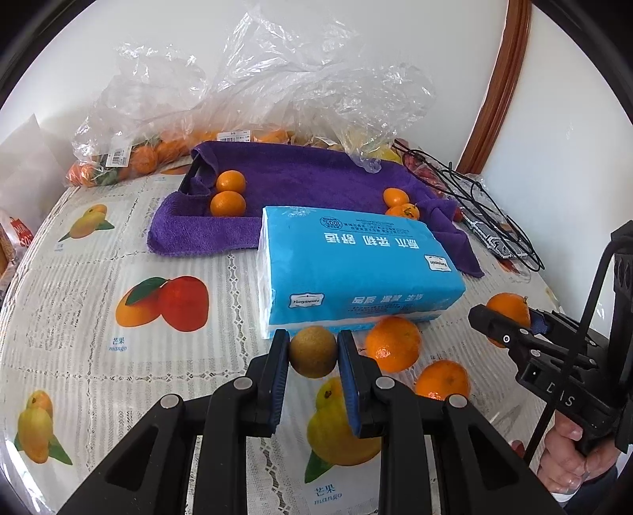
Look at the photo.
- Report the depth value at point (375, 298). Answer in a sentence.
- Point (375, 298) sits 14.6 centimeters from the camera.
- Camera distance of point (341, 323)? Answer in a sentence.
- The camera sees point (341, 323) at a depth of 16.5 centimeters.
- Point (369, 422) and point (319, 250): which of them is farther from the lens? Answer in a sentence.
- Between point (369, 422) and point (319, 250), the more distant from the lens is point (319, 250).
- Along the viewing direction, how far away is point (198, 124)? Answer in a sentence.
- The range from the camera to point (198, 124) is 27.6 centimeters.
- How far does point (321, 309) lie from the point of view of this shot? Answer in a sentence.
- Point (321, 309) lies at roughly 14.3 centimeters from the camera.
